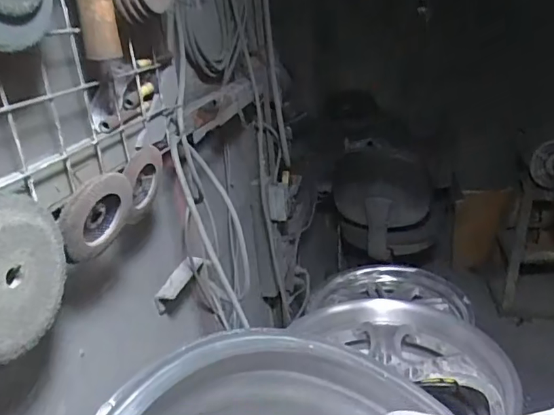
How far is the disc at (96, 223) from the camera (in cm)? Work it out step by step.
Endpoints: (127, 178), (65, 254)
Physical size ~ 9.8 cm
Size in pixels = sqrt((127 - 65)**2 + (254 - 178)**2) = 98 px
Focal length ~ 490 px
Depth = focal length * physical size / size in pixels = 490 * 9.8 / 98 = 49.0 cm
